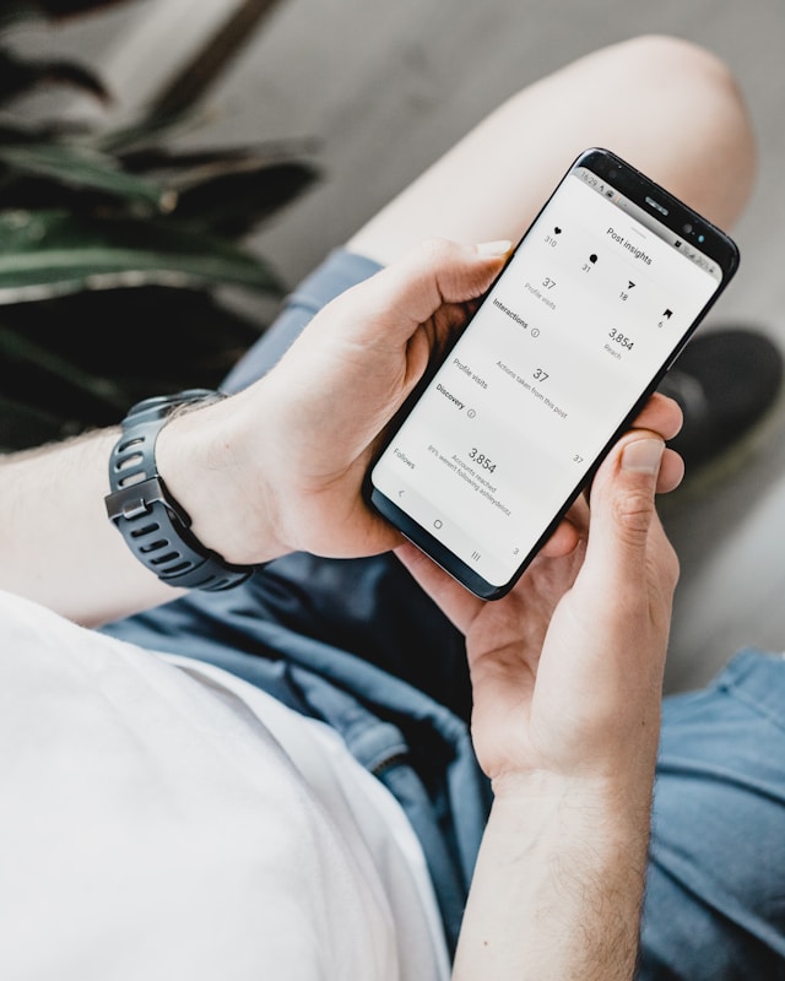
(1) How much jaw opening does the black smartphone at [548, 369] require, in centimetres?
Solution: Around 6.1 centimetres, I'd say.
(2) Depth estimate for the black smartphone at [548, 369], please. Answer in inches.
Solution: Approximately 17.2 inches.
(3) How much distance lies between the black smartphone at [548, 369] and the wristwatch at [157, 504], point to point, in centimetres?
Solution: approx 14.4 centimetres
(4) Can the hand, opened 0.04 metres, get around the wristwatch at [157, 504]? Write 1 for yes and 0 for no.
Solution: 1
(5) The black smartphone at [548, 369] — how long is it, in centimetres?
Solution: I make the black smartphone at [548, 369] about 14.1 centimetres.
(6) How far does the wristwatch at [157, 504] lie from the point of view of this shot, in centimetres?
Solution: The wristwatch at [157, 504] sits about 46.7 centimetres away.
